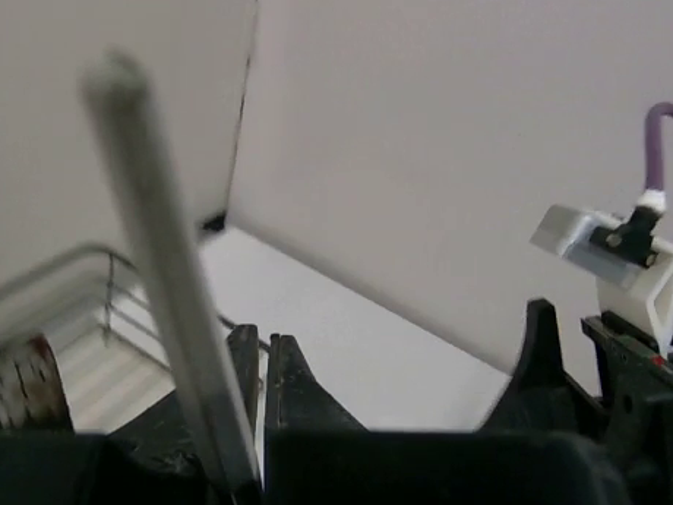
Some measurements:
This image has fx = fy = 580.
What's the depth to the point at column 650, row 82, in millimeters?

604

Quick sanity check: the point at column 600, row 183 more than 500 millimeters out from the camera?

Yes.

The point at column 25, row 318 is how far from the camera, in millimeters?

602

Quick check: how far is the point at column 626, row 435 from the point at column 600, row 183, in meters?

0.476

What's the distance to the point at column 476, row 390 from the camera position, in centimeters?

77.1

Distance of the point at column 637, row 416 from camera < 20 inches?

Yes.

